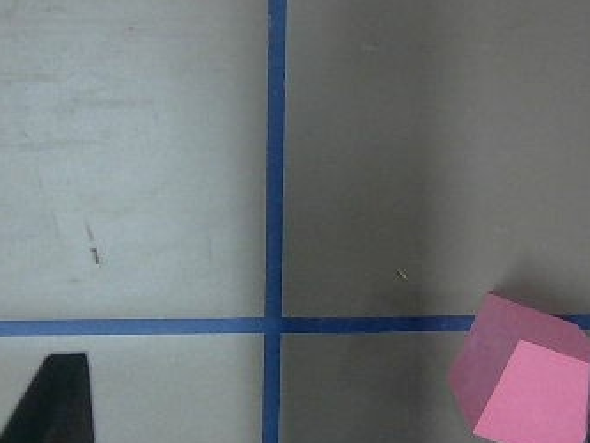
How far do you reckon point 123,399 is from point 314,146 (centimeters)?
19.0 centimeters
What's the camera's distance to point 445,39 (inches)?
17.4 inches
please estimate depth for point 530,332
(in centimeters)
45.0 centimeters
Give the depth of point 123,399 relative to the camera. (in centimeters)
49.8 centimeters
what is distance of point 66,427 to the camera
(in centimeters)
13.0 centimeters
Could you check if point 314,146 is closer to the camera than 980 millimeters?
Yep
